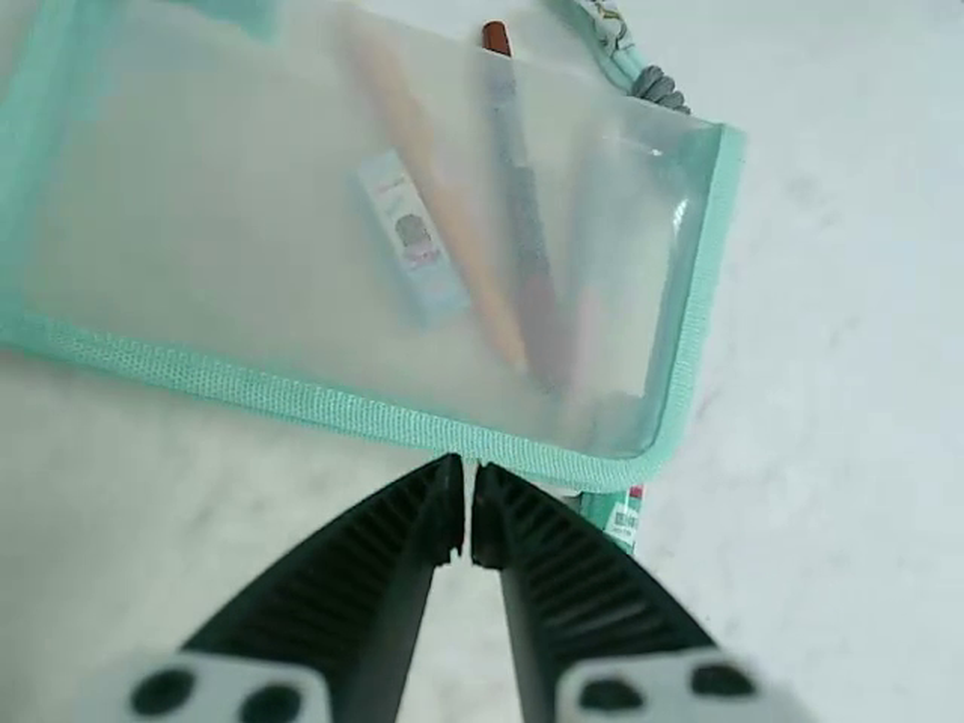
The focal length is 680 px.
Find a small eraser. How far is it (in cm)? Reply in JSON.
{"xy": [419, 255], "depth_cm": 23.4}
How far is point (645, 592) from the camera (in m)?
0.095
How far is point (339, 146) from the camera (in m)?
0.241
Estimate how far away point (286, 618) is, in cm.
8.8
